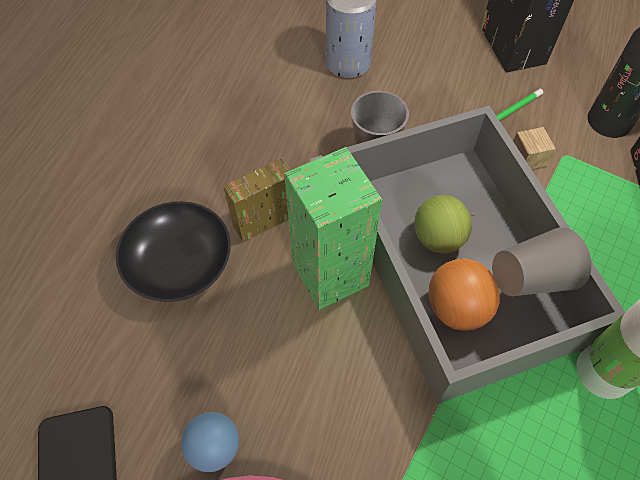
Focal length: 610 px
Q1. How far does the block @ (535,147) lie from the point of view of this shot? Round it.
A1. about 78 cm

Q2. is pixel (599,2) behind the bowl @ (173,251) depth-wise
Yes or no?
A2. yes

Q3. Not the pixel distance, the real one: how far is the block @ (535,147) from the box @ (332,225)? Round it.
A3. about 36 cm

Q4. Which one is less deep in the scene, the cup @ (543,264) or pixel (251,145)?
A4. the cup @ (543,264)

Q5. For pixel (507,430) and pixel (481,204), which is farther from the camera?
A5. pixel (481,204)

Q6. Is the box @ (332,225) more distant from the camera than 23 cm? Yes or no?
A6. yes

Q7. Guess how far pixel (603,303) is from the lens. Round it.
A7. about 64 cm

